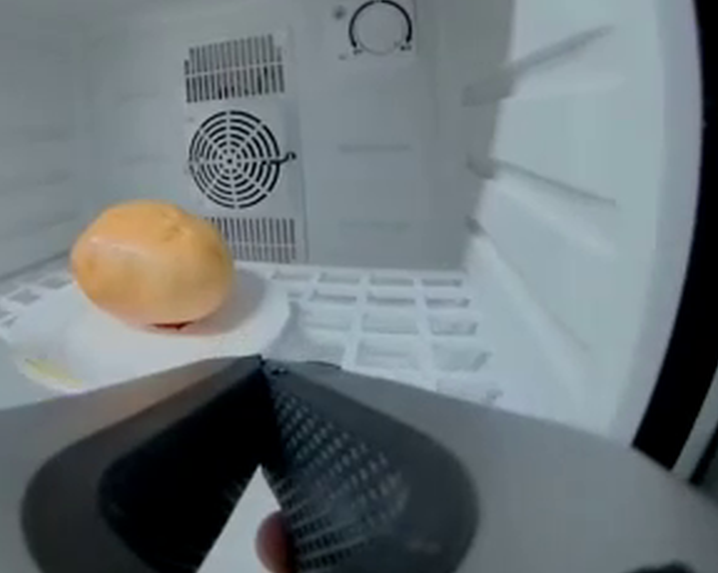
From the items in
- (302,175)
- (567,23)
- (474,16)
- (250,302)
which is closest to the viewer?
(567,23)

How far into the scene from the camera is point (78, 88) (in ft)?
0.829

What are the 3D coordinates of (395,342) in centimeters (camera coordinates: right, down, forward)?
(1.8, 2.8, 19.9)

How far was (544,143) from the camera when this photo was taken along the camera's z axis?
119mm

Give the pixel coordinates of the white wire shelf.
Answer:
(395, 290)

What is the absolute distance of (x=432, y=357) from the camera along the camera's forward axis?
18.7cm

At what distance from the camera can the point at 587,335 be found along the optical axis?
105mm

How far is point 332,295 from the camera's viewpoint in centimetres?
24.6

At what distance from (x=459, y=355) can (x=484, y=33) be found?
153mm

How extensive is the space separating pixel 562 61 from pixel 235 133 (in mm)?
233

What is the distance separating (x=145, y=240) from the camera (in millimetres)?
157

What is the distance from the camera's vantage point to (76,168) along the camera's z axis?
0.911 feet

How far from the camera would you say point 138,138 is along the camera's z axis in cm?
27.7

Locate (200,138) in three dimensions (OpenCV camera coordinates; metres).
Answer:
(-0.125, -0.116, 0.265)

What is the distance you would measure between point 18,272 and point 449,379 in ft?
1.067

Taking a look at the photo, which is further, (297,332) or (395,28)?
(395,28)

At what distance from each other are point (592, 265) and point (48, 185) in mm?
374

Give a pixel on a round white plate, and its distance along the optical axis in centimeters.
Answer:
[235, 312], 20.6 centimeters

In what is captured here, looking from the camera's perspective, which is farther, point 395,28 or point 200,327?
point 395,28
